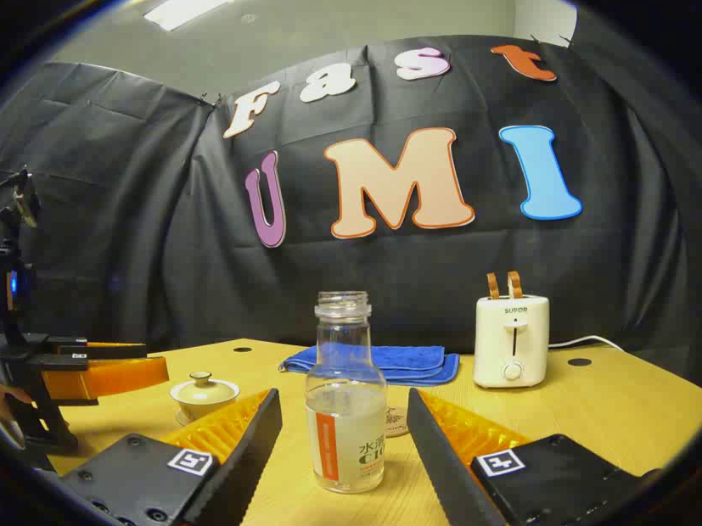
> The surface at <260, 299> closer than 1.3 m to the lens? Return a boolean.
true
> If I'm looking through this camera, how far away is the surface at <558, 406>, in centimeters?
It's roughly 24.3 cm from the lens.
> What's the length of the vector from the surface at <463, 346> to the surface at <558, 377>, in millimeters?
~272 mm
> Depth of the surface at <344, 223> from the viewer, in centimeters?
I'd estimate 72.7 cm.
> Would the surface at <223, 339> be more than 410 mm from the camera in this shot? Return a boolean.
true
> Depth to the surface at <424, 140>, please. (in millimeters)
The camera is 648 mm from the surface at <424, 140>.
